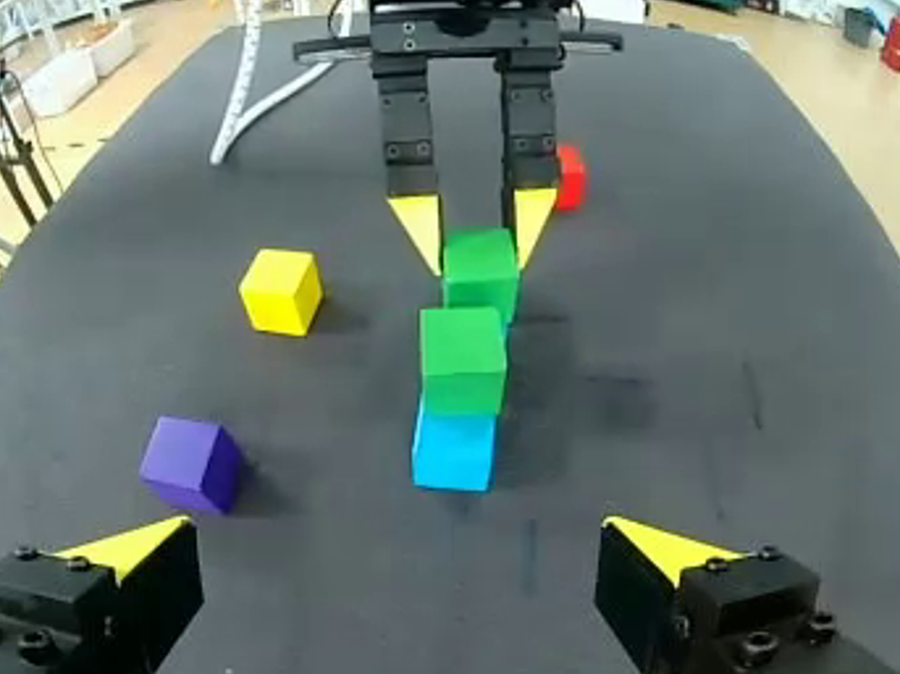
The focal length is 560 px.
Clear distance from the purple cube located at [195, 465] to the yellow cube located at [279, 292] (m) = 0.072 m
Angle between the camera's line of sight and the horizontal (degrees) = 51 degrees
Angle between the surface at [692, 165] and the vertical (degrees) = 90 degrees
